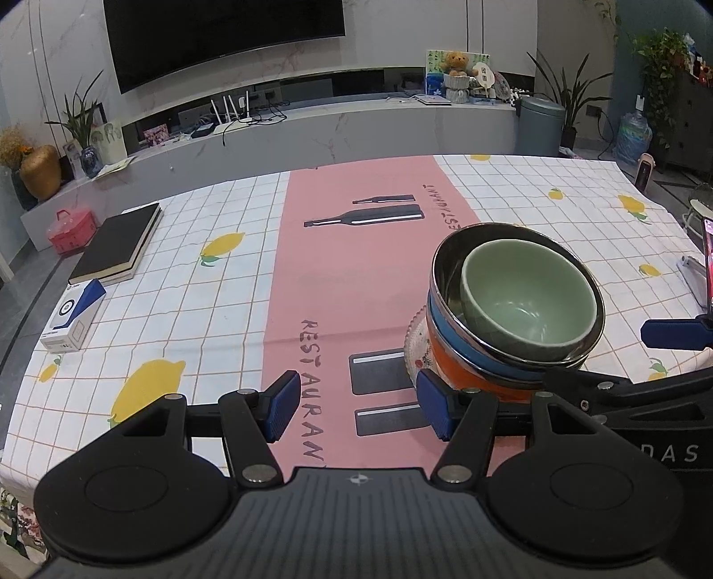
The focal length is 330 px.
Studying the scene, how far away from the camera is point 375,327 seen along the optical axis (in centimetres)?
33.6

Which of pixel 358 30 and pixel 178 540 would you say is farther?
pixel 358 30

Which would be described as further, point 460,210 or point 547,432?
point 460,210

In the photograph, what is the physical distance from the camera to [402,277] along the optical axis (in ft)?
1.271

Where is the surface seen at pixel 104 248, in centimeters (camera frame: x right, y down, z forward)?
(-44.9, -8.8, 46.1)

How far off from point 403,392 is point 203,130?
1703mm

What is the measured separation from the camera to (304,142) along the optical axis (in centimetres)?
148.5

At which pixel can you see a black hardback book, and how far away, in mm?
(118, 242), 470 mm

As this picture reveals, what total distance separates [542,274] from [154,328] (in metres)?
0.415

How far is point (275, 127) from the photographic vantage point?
4.608 ft

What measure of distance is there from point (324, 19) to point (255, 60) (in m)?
0.422

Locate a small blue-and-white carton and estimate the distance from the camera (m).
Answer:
(74, 321), 0.330 m

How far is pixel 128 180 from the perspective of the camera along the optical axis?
4.577 feet

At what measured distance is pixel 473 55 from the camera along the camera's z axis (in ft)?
4.650

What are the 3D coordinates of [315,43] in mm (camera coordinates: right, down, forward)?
(-213, -1306, 1332)

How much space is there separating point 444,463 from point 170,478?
0.058m

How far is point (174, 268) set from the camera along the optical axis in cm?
43.8

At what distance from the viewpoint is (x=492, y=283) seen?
0.753 ft

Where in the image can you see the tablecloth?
[351,285]

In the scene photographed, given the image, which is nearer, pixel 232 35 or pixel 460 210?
pixel 460 210
